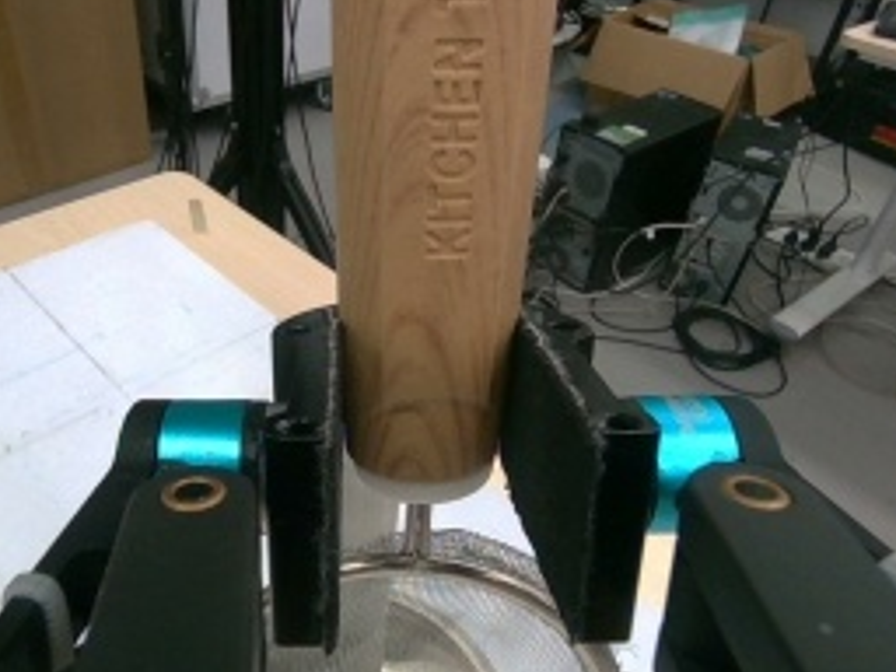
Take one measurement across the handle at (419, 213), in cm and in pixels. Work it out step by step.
True size: about 2.3 cm
Endpoints: (341, 213), (530, 213)
Size in the image = 530 - 341 = 189 px
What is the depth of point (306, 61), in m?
2.475
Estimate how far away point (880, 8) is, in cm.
234.8
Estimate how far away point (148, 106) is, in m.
2.205
